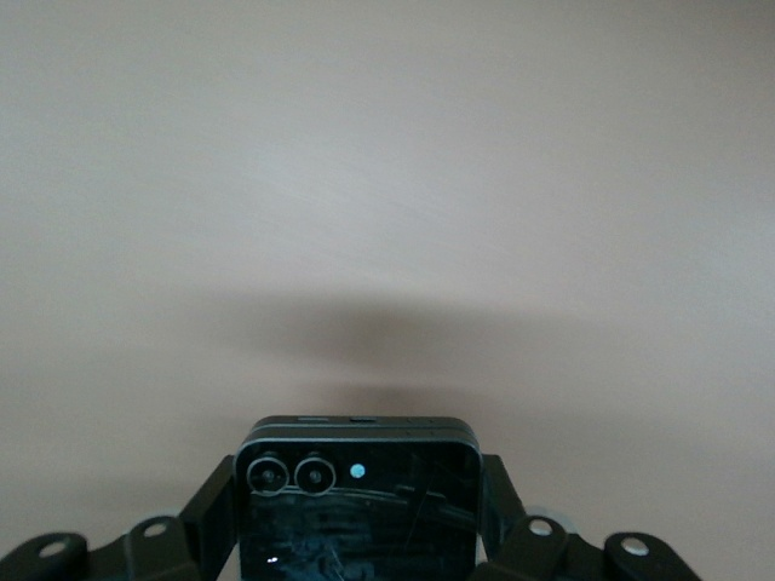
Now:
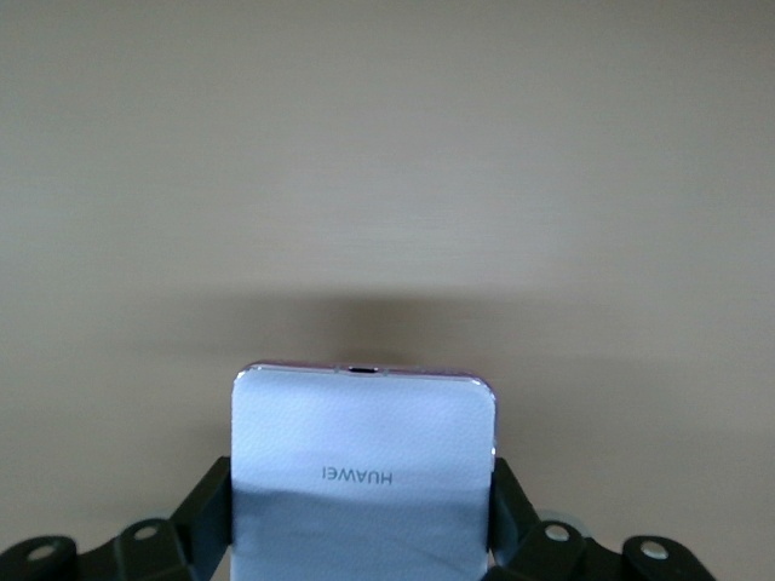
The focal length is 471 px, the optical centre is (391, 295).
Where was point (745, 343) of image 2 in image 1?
[188, 203]
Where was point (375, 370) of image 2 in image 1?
moved
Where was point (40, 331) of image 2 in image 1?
out of view
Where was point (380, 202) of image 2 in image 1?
out of view
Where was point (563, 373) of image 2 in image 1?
[21, 211]
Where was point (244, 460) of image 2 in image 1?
moved
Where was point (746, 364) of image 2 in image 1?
[188, 223]
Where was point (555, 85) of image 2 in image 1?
out of view
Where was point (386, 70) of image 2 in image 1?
out of view
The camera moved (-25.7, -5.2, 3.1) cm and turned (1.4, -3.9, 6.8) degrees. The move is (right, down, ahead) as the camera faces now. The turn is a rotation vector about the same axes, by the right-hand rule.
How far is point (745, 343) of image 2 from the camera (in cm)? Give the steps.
Same point in image 1: (188, 203)
Lens distortion: small
Corrected for the turn = (188, 203) rotated by (-1.4, 3.9, -6.8) degrees = (217, 239)
Shift in x = 217 - 745 = -528 px
Pixels from centre = 217 - 391 = -174 px
Depth = (focal length * move right - pixels from centre * move ahead) / shift = (471 * (-25.7) - (-174) * 3.1) / (-528) = (-12104.7 - (-539.4)) / (-528) = -11565.3 / (-528) = 21.9 cm
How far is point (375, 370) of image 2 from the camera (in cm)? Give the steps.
Same point in image 1: it moved, so can't triangulate
Depth by eye ~ 13.4 cm
